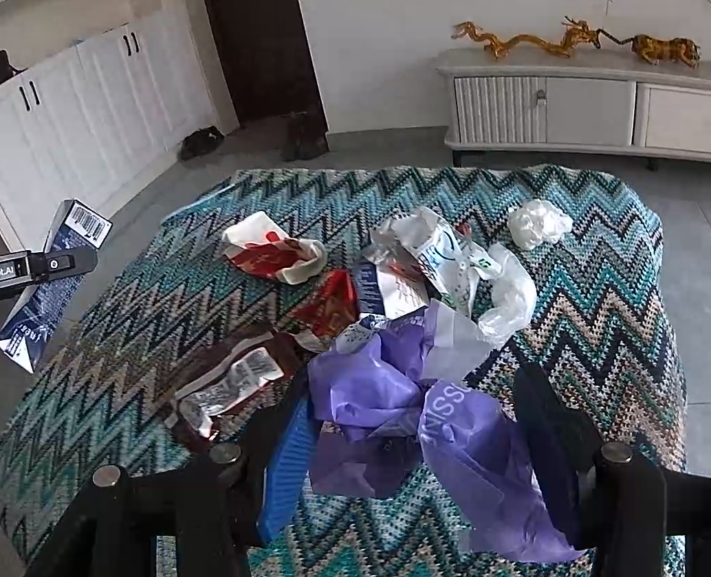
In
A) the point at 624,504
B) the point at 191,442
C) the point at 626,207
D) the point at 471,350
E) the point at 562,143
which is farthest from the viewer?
the point at 562,143

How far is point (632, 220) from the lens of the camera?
1.156 feet

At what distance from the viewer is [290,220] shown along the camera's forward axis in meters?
0.50

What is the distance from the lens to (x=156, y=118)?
2.15 metres

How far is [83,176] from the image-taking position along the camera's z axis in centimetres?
177.5

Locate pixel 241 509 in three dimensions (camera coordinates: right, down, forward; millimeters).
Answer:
(-24, 44, 74)

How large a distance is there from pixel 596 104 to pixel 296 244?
115.6 cm

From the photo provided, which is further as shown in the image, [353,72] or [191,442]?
[353,72]

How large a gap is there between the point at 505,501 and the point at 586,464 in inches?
1.08

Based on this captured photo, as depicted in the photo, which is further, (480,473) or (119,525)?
(480,473)

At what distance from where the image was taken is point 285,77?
2288 millimetres

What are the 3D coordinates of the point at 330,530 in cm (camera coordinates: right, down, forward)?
(-1.9, 14.3, 22.2)

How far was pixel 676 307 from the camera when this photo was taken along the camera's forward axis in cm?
78.5

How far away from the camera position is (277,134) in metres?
2.25

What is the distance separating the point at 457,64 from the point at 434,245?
3.678ft

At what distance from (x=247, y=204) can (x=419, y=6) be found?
1.20 m

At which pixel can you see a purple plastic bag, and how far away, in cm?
[482,458], 9.7 cm

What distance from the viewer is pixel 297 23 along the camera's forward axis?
2022 mm
